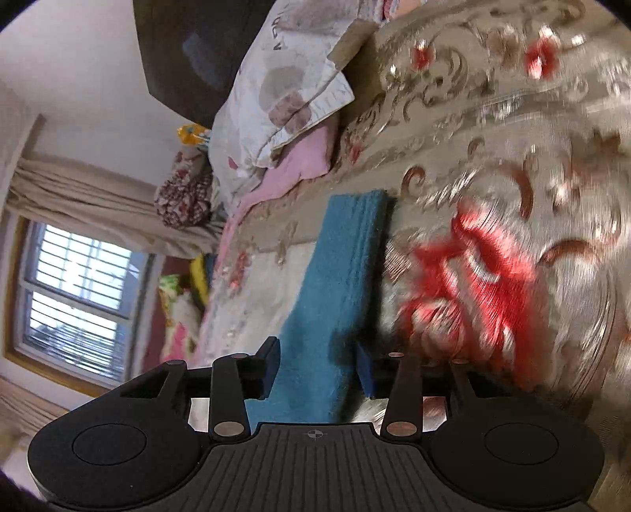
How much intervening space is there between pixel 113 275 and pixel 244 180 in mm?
2258

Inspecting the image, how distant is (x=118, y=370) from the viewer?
7.008 feet

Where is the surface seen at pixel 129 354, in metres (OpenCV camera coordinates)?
(-1.536, 0.671, 2.002)

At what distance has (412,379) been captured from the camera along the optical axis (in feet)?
0.257

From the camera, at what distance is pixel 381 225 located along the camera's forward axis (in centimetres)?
16.2

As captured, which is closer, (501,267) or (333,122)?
(501,267)

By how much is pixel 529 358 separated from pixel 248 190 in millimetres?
593

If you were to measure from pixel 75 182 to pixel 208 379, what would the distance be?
8.351ft

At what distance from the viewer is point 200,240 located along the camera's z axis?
1955 millimetres

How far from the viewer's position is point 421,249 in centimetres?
13.4

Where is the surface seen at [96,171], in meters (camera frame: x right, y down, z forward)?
(-1.761, -0.807, 1.757)

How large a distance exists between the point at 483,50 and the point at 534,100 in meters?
0.052

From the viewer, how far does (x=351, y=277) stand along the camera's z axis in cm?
16.3

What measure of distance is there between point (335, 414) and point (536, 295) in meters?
0.113

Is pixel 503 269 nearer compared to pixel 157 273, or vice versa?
pixel 503 269

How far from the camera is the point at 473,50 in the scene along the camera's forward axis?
107mm

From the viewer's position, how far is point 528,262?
0.267ft

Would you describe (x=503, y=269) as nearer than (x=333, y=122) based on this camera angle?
Yes

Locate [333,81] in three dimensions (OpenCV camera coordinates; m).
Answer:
(0.014, -0.159, 0.207)

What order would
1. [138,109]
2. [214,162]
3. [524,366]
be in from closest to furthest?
[524,366], [214,162], [138,109]

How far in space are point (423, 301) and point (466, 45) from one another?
147 millimetres

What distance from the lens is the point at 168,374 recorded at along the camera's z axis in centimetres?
7.6

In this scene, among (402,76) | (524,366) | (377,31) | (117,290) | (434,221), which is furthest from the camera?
(117,290)
